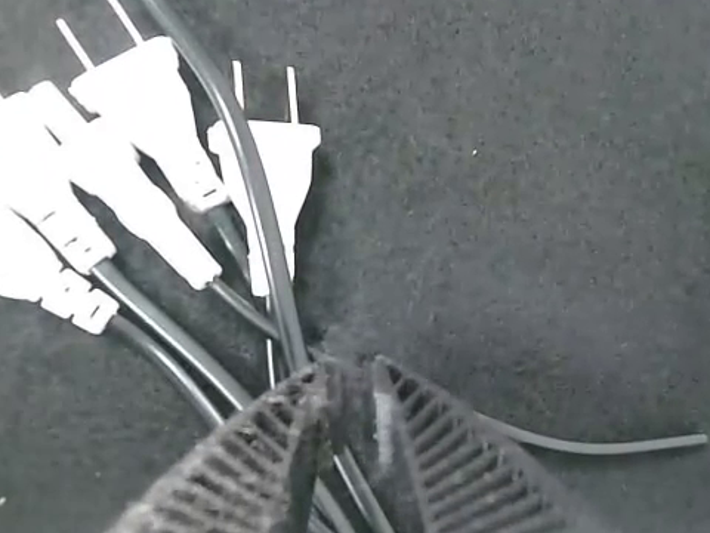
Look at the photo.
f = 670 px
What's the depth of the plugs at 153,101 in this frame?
6 in
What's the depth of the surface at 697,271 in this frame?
6 in
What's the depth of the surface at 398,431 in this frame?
4 in
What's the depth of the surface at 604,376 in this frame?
6 in
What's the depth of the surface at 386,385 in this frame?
5 in
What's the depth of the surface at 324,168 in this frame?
6 in
